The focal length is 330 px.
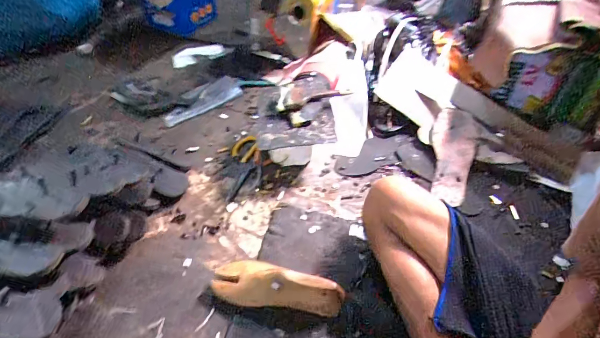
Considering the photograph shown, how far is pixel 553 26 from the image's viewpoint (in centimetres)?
69.9

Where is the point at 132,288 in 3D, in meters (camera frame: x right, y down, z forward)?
(-0.312, 0.222, 0.609)

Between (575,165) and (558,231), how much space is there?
0.582 ft

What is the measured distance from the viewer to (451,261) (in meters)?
0.48

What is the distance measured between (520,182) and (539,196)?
4.6 centimetres

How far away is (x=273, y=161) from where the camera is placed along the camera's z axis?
793 mm

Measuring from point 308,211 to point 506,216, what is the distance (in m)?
0.41

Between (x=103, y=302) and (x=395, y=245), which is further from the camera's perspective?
(x=103, y=302)

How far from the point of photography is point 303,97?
0.79m

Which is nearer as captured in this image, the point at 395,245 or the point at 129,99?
the point at 395,245

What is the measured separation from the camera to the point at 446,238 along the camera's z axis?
19.14 inches

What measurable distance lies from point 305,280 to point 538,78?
2.428 feet

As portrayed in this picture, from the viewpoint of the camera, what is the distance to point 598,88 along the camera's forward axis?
29.31 inches

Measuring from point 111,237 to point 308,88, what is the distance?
539mm

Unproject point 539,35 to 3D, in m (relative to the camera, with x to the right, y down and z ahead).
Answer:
(0.526, -0.293, 0.718)

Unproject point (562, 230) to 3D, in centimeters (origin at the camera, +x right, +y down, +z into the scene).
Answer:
(50.3, 11.7, 62.7)

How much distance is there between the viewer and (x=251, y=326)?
54.7 cm

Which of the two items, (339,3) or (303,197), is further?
(339,3)

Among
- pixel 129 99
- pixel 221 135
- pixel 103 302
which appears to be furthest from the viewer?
pixel 129 99

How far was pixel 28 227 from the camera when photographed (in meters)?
0.52

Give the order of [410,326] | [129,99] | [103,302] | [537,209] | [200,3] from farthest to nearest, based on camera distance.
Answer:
[200,3] → [129,99] → [537,209] → [103,302] → [410,326]

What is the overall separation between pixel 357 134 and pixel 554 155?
44.9 cm

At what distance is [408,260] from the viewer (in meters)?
0.49
